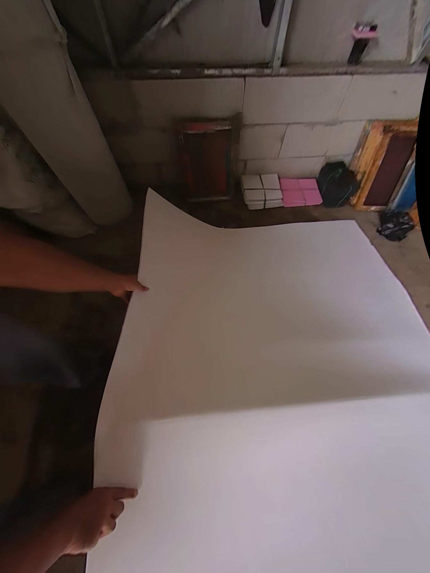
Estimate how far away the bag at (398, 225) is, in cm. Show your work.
Opposite edges: (377, 226), (415, 226)
Real span ≈ 24.8 cm
Span in pixels = 415 - 377 = 38 px
Focal length ≈ 190 px
Depth = focal length · real span / span in pixels = 190 · 24.8 / 38 = 124.0 cm
